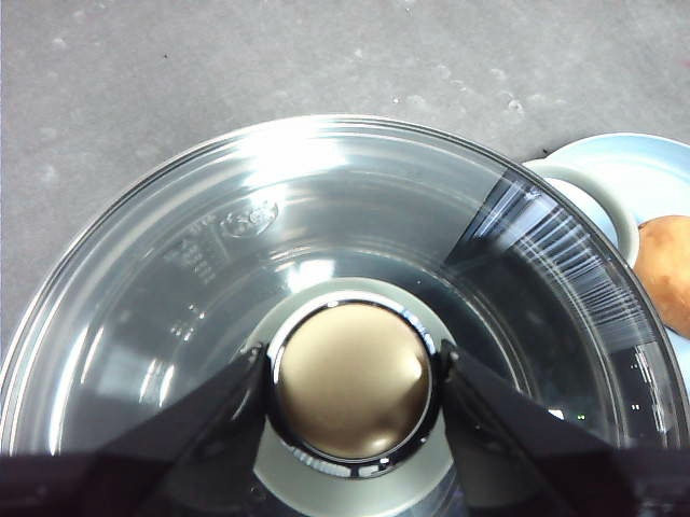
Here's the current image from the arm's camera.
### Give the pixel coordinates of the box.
The camera can't see the box from here.

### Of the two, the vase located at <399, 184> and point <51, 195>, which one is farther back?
This photo doesn't show any vase.

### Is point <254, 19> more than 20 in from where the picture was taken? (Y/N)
N

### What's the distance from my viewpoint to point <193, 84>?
I'd say 15.6 in.

